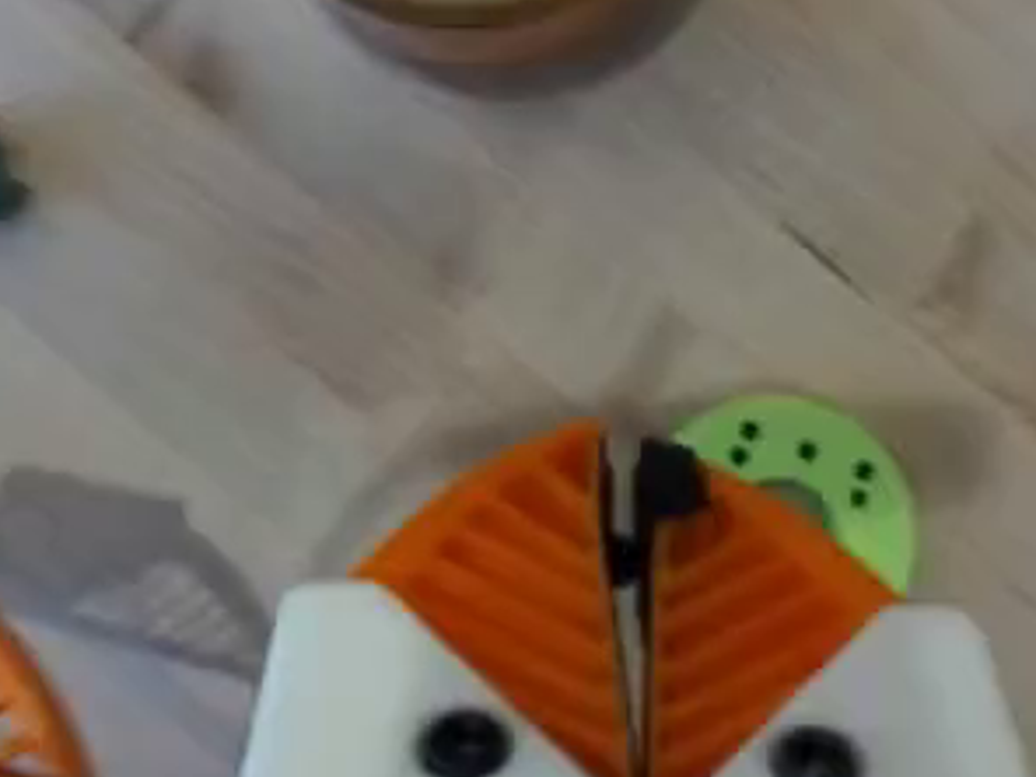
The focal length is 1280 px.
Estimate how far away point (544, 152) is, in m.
0.414
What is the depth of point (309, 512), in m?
0.408
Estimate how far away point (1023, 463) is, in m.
0.426
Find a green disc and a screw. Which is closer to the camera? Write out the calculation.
Green disc: at (782, 442), depth ≈ 40.0 cm
Screw: at (463, 740), depth ≈ 14.0 cm
Comparison: 14.0 < 40.0
Closer: screw
